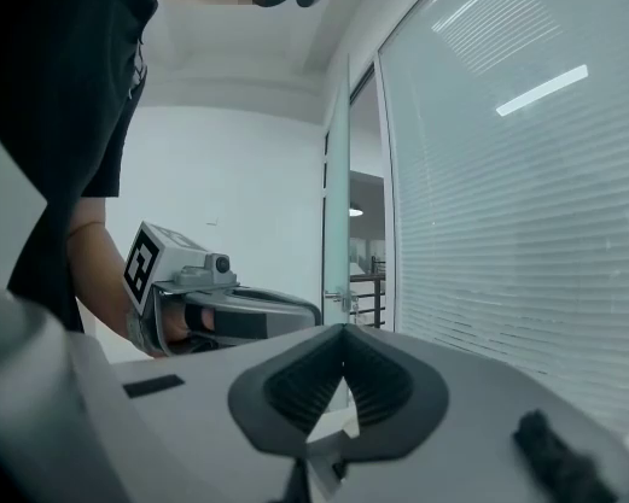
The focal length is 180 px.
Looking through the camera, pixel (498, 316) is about 0.294 m away.
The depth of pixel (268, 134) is 1.604 m.
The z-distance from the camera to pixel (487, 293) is 0.326 m.
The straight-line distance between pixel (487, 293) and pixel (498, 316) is 0.063 m.
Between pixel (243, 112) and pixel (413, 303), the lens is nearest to pixel (413, 303).
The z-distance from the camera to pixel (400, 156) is 0.633 m.
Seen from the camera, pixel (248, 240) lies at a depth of 1.575 m.
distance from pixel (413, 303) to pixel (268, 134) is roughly 1.882 m
